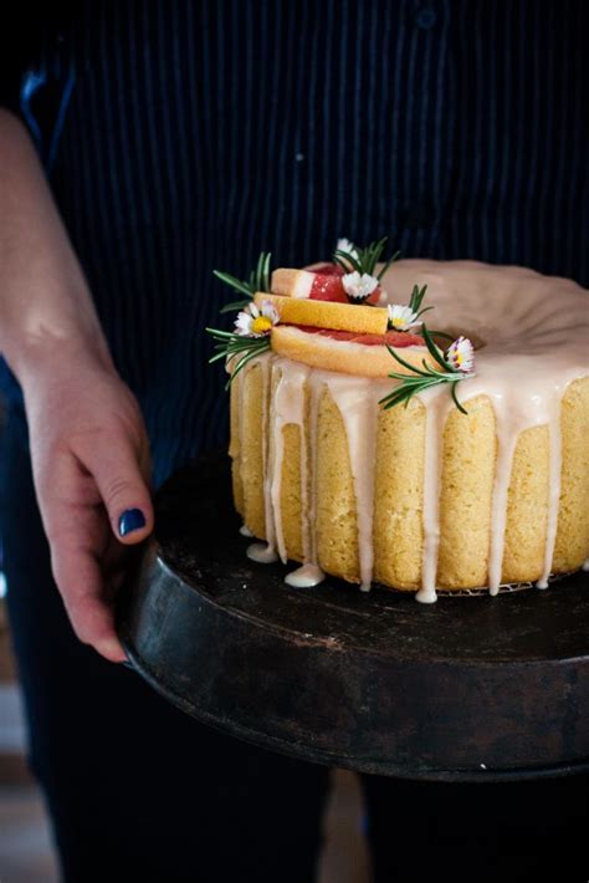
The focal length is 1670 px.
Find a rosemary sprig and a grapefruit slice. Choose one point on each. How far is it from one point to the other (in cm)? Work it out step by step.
Rosemary sprig: at (424, 376), depth ≈ 82.9 cm
Grapefruit slice: at (347, 351), depth ≈ 85.0 cm
Difference in the image plane ≈ 4.0 cm
Depth difference = 85.0 - 82.9 = 2.1 cm
Total distance = sqrt(difference in the image plane^2 + depth difference^2) = sqrt(4.0^2 + 2.1^2) = 4.5 cm
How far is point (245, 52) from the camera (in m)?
1.111
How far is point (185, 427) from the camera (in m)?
1.157
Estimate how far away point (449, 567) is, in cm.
87.0
